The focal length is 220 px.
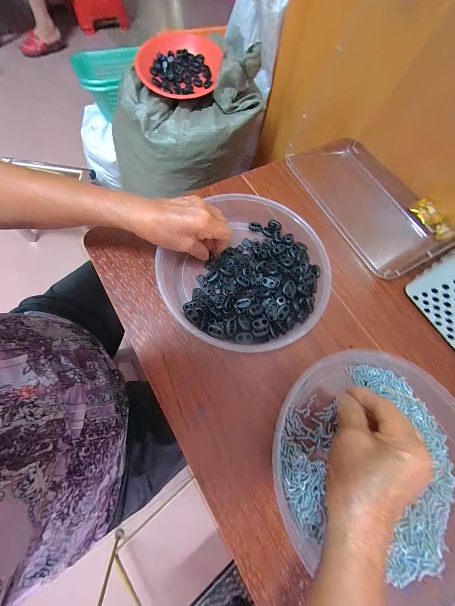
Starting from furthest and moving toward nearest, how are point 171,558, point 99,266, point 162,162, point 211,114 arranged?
1. point 171,558
2. point 162,162
3. point 211,114
4. point 99,266

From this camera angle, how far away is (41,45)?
1.137 metres

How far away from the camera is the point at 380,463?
164 millimetres

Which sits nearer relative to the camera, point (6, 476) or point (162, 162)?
point (6, 476)

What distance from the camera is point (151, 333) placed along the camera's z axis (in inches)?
11.13

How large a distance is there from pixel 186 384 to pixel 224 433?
7.1 centimetres

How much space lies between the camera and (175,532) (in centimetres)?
63.1

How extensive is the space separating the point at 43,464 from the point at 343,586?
22.5cm

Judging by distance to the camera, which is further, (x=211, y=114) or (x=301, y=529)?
(x=211, y=114)

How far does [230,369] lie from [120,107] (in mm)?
608

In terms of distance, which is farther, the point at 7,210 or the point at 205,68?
the point at 205,68

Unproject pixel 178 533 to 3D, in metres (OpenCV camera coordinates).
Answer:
(-0.141, 0.668, 0.628)

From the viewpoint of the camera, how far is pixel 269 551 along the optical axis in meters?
0.221

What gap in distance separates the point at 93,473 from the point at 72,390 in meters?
0.097

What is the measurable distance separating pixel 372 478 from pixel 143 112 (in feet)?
2.204

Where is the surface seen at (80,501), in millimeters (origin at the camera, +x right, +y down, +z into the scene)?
(-157, 212, 232)

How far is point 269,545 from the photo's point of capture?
8.78 inches

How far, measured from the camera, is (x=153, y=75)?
0.479 metres

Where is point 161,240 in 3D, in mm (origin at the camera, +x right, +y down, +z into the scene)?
(-77, -72, 253)

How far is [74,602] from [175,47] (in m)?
1.290

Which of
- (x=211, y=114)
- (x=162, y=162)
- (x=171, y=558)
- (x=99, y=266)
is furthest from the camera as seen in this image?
(x=171, y=558)

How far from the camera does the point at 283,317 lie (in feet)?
0.867

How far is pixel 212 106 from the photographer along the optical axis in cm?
46.8
